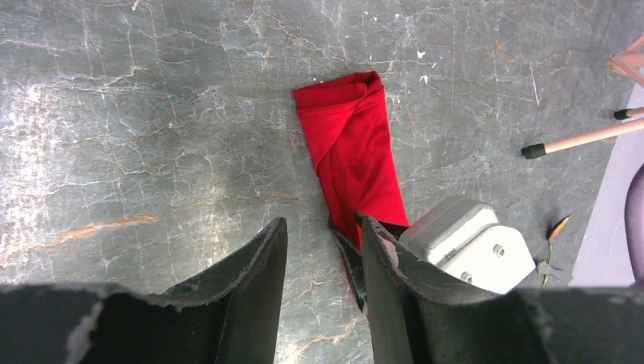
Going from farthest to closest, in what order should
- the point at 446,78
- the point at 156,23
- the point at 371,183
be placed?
1. the point at 446,78
2. the point at 371,183
3. the point at 156,23

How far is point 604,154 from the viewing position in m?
0.647

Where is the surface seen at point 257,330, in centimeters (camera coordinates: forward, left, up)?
(8.5, 1.8, -3.8)

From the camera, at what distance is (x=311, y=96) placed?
25.9 cm

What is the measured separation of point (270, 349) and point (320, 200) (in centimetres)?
19.6

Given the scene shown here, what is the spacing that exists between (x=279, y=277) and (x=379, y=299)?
0.134 ft

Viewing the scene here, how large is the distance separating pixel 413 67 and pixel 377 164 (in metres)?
0.104

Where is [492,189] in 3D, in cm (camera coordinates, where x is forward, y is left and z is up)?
(44.8, -22.6, -0.8)

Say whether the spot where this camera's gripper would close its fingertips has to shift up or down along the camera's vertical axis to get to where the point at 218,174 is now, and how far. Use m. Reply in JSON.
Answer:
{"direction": "up", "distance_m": 0.025}

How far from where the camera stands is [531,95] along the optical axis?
0.452m

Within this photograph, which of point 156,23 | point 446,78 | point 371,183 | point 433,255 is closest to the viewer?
point 433,255

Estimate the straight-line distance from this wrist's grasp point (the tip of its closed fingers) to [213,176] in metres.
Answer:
0.124

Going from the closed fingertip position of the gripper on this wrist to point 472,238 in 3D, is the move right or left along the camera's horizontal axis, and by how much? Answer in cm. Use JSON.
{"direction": "right", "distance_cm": 6.3}

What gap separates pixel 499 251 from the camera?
13.8cm

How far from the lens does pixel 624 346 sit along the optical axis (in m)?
0.030

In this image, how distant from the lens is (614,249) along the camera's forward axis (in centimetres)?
66.0

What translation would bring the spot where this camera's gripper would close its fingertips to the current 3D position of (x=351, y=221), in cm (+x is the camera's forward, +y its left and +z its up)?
(15.1, -2.4, -1.6)

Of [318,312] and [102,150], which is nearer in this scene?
[102,150]

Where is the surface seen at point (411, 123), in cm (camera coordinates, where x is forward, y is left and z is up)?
(33.7, -8.7, 6.1)

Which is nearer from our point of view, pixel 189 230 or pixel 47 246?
pixel 47 246

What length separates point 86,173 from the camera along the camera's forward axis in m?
0.198

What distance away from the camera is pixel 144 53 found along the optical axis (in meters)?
0.201

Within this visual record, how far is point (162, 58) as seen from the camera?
207 mm

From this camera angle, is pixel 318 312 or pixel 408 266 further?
pixel 318 312

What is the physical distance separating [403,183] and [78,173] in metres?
0.278

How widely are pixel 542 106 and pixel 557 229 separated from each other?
0.750 feet

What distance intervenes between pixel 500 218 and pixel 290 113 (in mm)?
370
